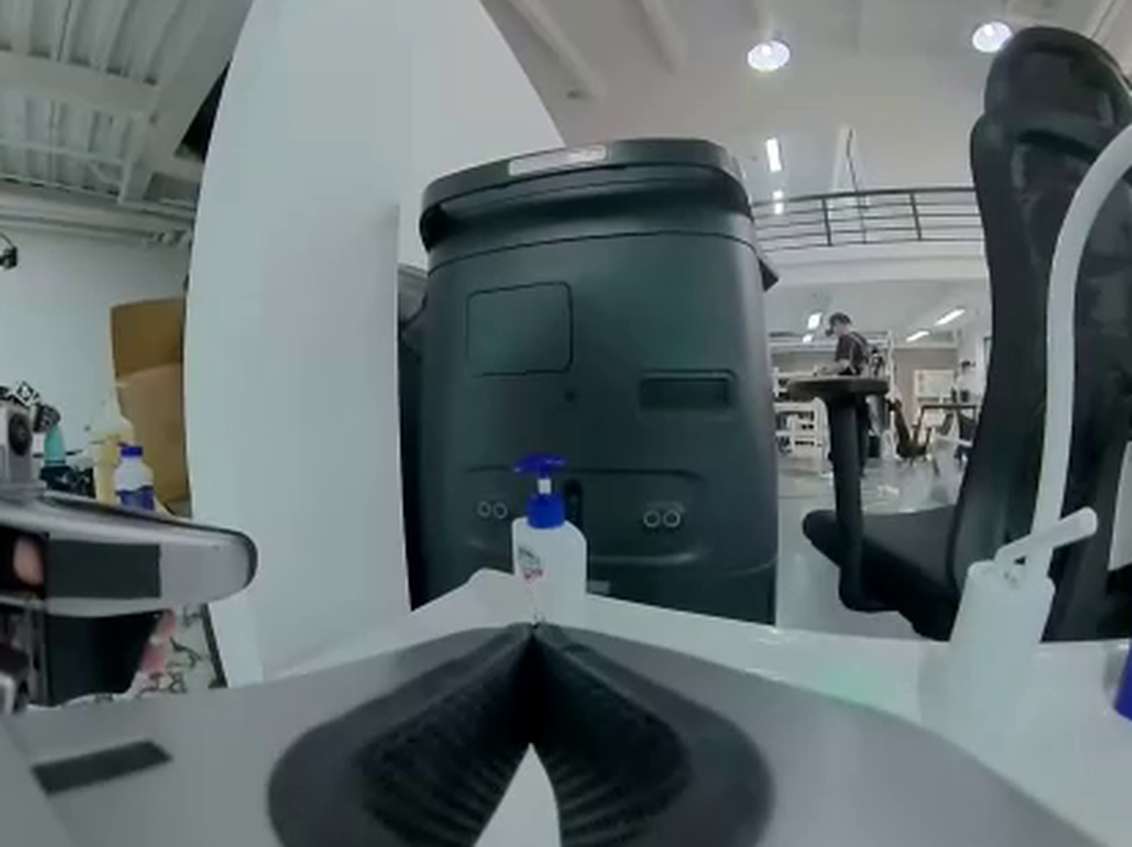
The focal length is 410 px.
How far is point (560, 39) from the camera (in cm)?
422.3
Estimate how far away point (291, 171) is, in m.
0.430
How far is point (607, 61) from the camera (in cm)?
458.4
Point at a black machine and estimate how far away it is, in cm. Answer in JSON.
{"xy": [590, 319], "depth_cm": 53.6}
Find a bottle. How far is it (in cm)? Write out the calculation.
Pixel: (546, 544)
Endpoints: (513, 537), (582, 537)
Apparent size = 582 − 513 = 69 px
Real size ≈ 5.4 cm
Distance = focal length × real size / apparent size = 410 × 5.4 / 69 = 32.1 cm
